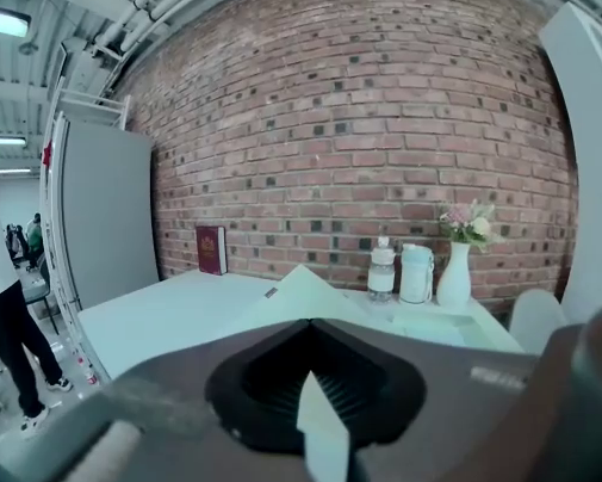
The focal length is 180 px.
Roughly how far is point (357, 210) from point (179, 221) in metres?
0.928

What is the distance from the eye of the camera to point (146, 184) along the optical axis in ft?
2.733

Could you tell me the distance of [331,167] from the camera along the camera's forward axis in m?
0.594

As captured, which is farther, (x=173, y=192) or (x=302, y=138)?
(x=173, y=192)

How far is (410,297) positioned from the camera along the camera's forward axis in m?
0.467

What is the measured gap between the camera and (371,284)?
0.527m

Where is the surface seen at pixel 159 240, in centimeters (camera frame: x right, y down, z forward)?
(-92.6, 1.1, 100.6)

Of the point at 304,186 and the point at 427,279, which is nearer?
the point at 427,279

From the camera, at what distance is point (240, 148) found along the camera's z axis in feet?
2.280

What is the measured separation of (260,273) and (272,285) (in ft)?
0.332

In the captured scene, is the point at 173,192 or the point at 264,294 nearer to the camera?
the point at 264,294

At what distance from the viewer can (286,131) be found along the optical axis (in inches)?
24.31

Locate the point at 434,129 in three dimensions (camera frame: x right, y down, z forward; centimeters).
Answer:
(45.1, -36.8, 45.3)

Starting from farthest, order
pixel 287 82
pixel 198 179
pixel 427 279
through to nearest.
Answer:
pixel 198 179 > pixel 287 82 > pixel 427 279

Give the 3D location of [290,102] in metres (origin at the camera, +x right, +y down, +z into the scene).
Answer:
(-0.044, -0.542, 0.587)

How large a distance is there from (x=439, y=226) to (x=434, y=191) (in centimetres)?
11.8

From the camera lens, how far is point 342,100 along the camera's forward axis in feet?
1.733

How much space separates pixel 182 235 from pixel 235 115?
69.1 centimetres

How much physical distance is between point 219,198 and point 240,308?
1.653 ft

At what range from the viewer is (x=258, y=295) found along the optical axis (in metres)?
0.625

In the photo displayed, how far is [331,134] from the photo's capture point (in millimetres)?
569

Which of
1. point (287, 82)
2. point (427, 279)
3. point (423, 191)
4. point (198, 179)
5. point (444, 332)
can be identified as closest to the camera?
point (444, 332)

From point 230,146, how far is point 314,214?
0.489 metres
